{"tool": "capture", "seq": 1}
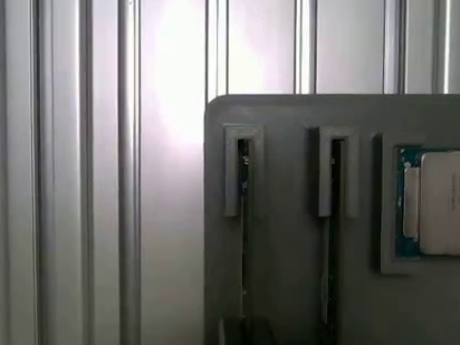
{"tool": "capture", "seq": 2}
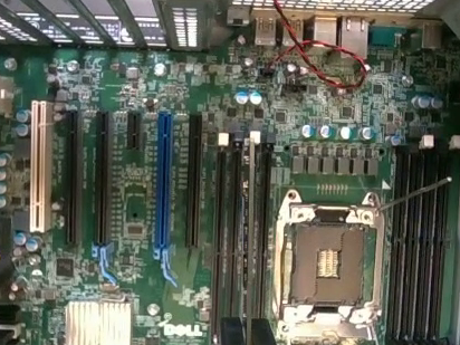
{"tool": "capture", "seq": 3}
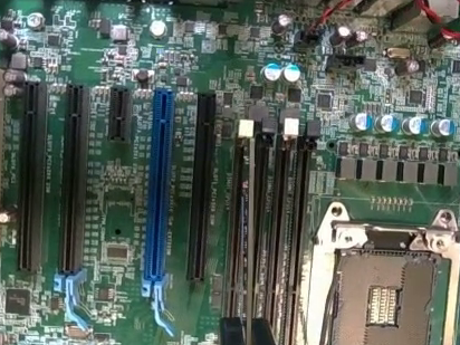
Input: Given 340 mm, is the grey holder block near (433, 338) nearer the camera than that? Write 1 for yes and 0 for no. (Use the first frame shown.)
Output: 1
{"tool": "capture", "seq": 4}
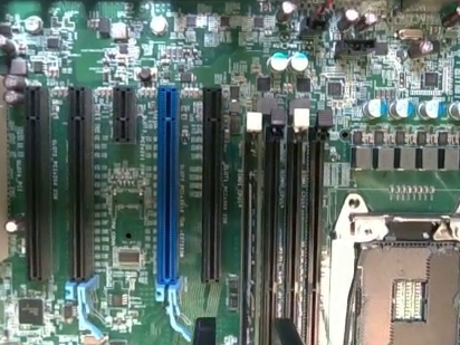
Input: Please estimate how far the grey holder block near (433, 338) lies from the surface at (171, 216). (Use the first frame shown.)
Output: 125 mm
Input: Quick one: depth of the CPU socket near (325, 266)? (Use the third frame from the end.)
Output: 315 mm
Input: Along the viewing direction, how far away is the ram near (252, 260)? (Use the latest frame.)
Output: 213 mm
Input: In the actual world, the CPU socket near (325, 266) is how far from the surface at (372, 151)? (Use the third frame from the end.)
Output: 87 mm
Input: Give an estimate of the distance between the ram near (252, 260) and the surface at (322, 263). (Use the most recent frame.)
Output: 34 mm
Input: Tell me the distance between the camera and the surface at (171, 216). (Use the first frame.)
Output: 197 mm
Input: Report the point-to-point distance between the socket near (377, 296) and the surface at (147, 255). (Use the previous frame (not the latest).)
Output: 119 mm
